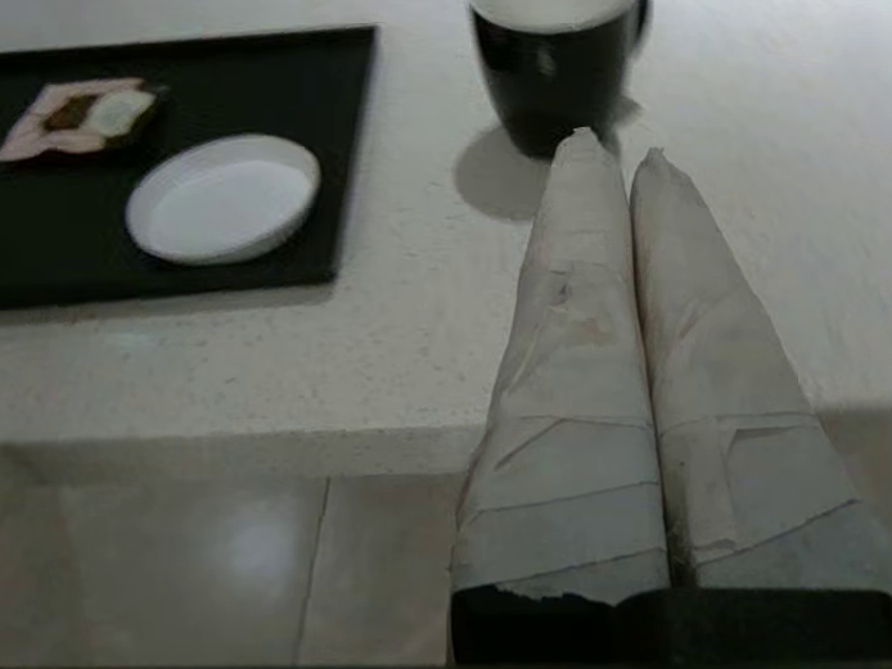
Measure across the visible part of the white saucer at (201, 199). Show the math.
Physical size: about 10.4 cm
Edge pixels: (129, 199), (312, 199)
Size in pixels = 312 - 129 = 183 px
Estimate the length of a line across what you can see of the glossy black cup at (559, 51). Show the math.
Physical size: about 9.0 cm
Edge pixels: (484, 69), (644, 31)
Size in pixels = sqrt((644 - 484)^2 + (69 - 31)^2) = 164 px
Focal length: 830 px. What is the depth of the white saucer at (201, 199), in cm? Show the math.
Distance from the camera = focal length * physical size / size in pixels = 830 * 10.4 / 183 = 47.2 cm
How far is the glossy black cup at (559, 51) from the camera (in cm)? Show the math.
Distance from the camera = focal length * physical size / size in pixels = 830 * 9.0 / 164 = 45.5 cm
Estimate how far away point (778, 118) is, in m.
0.510
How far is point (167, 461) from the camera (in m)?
0.375
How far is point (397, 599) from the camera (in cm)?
109.9
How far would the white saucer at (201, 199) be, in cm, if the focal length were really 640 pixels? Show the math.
Distance from the camera = focal length * physical size / size in pixels = 640 * 10.4 / 183 = 36.4 cm
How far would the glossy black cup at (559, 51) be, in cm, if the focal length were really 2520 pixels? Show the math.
Distance from the camera = focal length * physical size / size in pixels = 2520 * 9.0 / 164 = 138.3 cm
